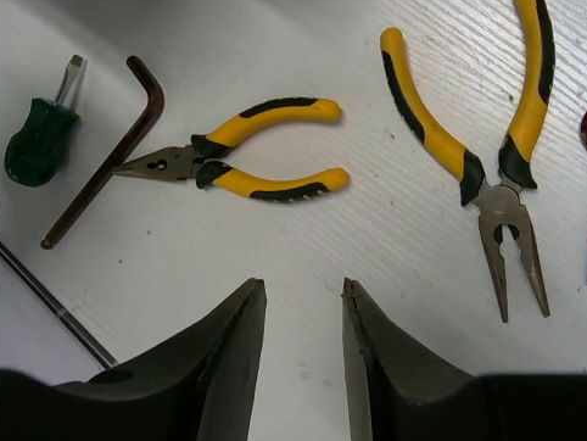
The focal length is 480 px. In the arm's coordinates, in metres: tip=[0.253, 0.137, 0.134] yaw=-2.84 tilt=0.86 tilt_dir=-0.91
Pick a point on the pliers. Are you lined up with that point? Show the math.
Pliers: pixel (499, 205)
Spot straight below the gripper: (394, 247)
Error right in the image ~ 0.054 m
Error up in the image ~ 0.025 m
Image right, in the arm's axes = (cos(yaw), sin(yaw)) = (cos(-2.84), sin(-2.84)) = (-0.955, -0.297)
Image up, in the arm's axes = (-sin(yaw), cos(yaw)) = (0.297, -0.955)
Move = error right * image right + error up * image up = 0.054 * (-0.955, -0.297) + 0.025 * (0.297, -0.955) = (-0.044, -0.040) m
Goal = tip + move = (0.253, 0.137) + (-0.044, -0.040) = (0.209, 0.097) m
Length of the move = sqrt((-0.044)**2 + (-0.040)**2) = 0.059 m
Lined up (within 0.02 m)? 0.059 >= 0.02, so no
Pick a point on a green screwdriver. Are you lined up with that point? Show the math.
Green screwdriver: pixel (37, 151)
Spot straight below the gripper: (394, 247)
Error right in the image ~ -0.244 m
Error up in the image ~ 0.056 m
Image right, in the arm's axes = (cos(yaw), sin(yaw)) = (cos(-2.84), sin(-2.84)) = (-0.955, -0.297)
Image up, in the arm's axes = (-sin(yaw), cos(yaw)) = (0.297, -0.955)
Move = error right * image right + error up * image up = -0.244 * (-0.955, -0.297) + 0.056 * (0.297, -0.955) = (0.250, 0.019) m
Goal = tip + move = (0.253, 0.137) + (0.250, 0.019) = (0.503, 0.156) m
Length of the move = sqrt(0.250**2 + 0.019**2) = 0.251 m
Lined up (within 0.02 m)? 0.251 >= 0.02, so no
